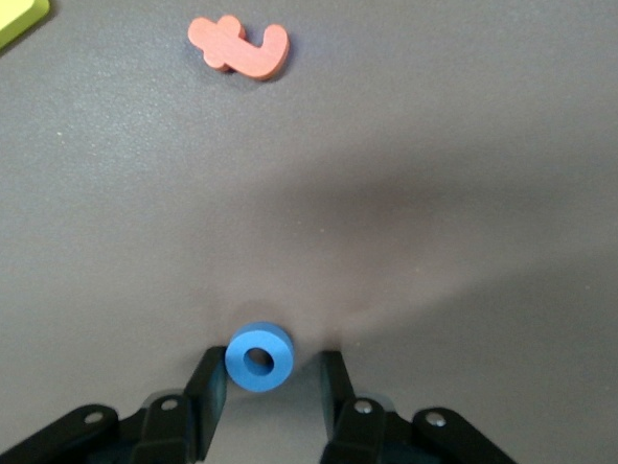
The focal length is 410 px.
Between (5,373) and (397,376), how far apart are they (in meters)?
0.15

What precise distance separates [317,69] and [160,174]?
65mm

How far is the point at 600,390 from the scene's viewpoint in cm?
15.1

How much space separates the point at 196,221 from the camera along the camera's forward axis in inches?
5.69

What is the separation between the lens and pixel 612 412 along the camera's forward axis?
153mm

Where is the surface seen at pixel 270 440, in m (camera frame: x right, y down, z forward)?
(-0.015, 0.083, 0.161)

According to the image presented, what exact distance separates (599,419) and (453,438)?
0.299 ft

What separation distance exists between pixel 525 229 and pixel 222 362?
0.12m

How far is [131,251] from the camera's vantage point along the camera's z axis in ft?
0.48

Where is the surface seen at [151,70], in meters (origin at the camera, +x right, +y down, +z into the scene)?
(-0.053, -0.055, 0.135)

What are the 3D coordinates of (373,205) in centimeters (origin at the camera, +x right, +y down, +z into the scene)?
(2.3, -0.9, 14.1)

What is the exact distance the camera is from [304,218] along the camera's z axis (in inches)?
5.64

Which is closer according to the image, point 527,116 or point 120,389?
point 527,116

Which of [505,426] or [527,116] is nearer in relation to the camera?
[527,116]

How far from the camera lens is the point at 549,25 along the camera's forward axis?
0.421 feet

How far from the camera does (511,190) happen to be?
139mm

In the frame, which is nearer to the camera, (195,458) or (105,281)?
(195,458)

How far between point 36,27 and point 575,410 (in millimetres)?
237

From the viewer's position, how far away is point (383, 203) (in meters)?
0.14

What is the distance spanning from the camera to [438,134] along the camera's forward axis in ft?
0.45

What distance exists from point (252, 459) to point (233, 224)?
0.10m
